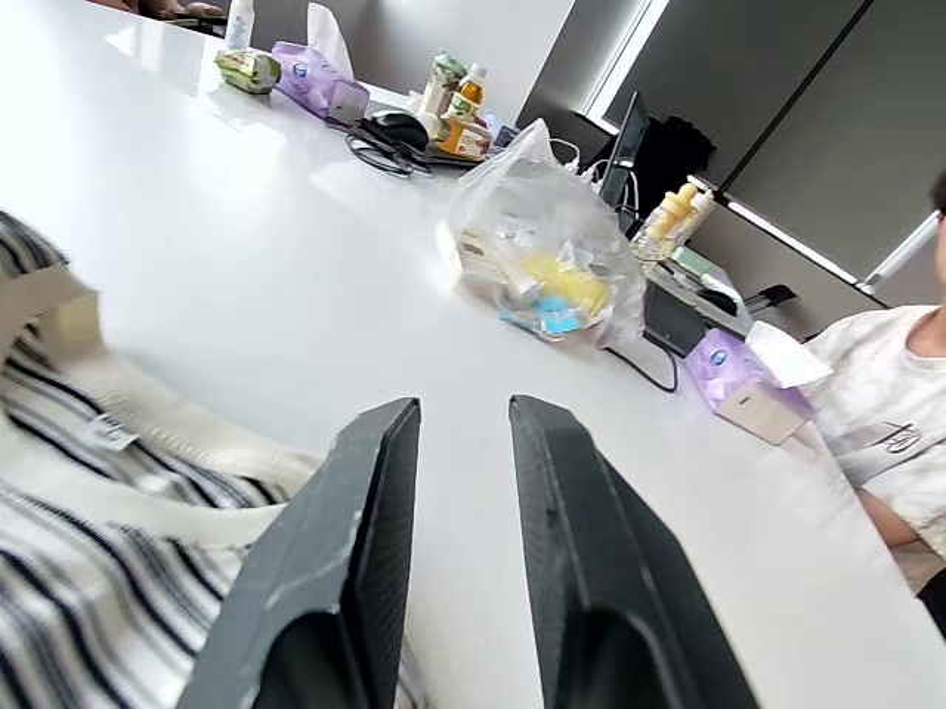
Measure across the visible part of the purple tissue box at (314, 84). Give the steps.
Physical size ~ 7.4 cm
Endpoints: (301, 105), (329, 64)
Size in the image = sqrt((329 - 301)**2 + (105 - 64)**2) = 50 px
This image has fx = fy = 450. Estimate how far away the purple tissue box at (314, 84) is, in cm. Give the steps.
Depth = focal length * physical size / size in the image = 450 * 7.4 / 50 = 66.6 cm
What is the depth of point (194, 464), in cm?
18.9
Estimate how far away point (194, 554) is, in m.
0.164
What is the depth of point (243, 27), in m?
0.649
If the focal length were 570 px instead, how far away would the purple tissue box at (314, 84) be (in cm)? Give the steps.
Depth = focal length * physical size / size in the image = 570 * 7.4 / 50 = 84.4 cm
